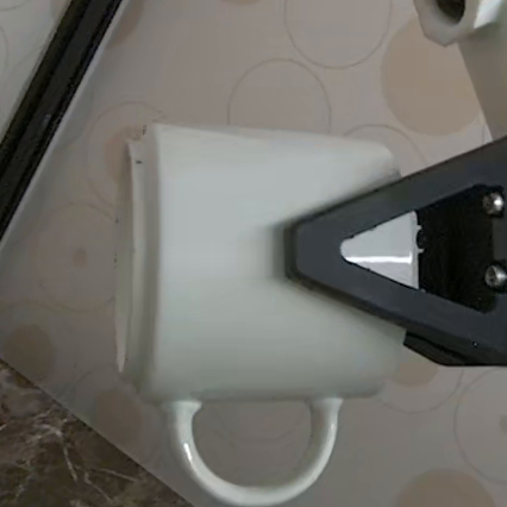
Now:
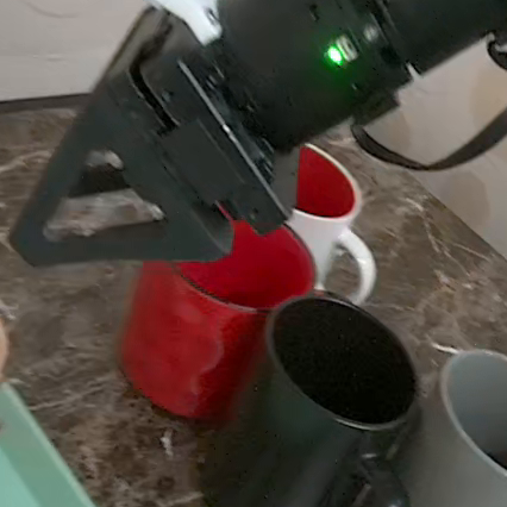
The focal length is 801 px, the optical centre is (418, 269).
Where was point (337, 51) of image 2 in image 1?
moved
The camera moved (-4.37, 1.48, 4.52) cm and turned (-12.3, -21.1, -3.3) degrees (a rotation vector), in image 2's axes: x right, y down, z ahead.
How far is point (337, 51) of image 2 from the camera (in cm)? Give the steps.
In image 1: it moved, so can't triangulate
Depth: about 26.4 cm
